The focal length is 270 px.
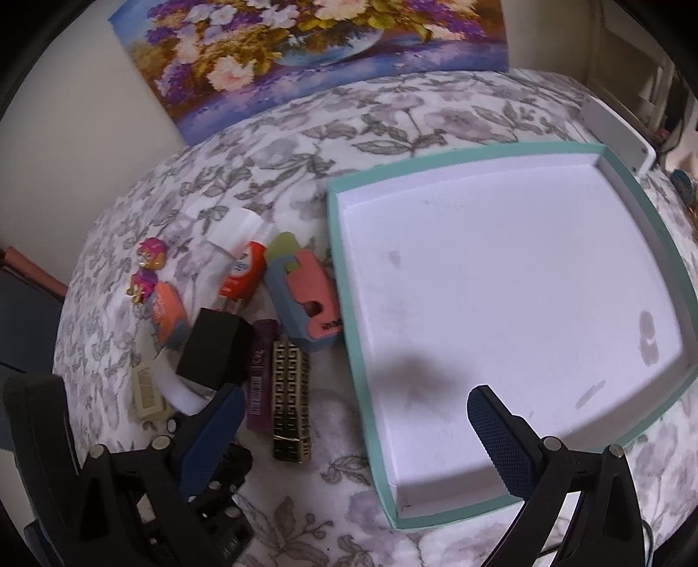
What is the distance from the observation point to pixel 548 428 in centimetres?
11.8

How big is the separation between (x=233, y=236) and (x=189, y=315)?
87 millimetres

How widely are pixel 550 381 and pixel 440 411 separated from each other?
7.3cm

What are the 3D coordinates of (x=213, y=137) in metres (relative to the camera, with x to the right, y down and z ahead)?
(-0.245, -0.298, 0.356)

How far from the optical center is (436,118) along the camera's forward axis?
0.230 meters

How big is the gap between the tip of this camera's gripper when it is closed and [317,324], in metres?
0.042

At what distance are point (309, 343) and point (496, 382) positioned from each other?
113 mm

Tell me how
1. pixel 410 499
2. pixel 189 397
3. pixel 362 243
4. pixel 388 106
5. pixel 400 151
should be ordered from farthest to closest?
1. pixel 388 106
2. pixel 400 151
3. pixel 362 243
4. pixel 189 397
5. pixel 410 499

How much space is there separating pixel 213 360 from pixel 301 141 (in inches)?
9.62

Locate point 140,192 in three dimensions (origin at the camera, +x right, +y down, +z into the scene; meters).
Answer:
(-0.439, -0.237, 0.386)

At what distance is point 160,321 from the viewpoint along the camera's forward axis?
0.204 meters

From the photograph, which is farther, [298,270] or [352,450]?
[298,270]

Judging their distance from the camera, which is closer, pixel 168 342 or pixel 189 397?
pixel 189 397

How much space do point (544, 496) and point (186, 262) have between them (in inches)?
12.74

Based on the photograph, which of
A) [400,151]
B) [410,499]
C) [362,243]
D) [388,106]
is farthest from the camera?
[388,106]

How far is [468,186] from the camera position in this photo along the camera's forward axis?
18.7cm

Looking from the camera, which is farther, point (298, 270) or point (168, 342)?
point (168, 342)

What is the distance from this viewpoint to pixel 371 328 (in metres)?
0.170

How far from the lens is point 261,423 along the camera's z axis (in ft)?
0.521

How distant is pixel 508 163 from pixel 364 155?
13.5 cm

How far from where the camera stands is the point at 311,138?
0.831 feet

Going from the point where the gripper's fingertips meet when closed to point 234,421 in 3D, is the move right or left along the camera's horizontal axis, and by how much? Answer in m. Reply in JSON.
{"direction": "left", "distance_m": 0.047}

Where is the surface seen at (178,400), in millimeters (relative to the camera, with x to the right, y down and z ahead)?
(-118, 63, 146)

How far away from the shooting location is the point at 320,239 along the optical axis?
20.7 centimetres

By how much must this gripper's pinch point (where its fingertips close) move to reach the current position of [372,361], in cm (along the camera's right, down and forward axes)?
(1.0, -0.3, 3.2)

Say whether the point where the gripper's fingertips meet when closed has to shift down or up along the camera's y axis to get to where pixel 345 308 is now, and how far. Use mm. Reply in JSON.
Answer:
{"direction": "up", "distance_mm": 36}

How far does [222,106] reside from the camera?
319 mm
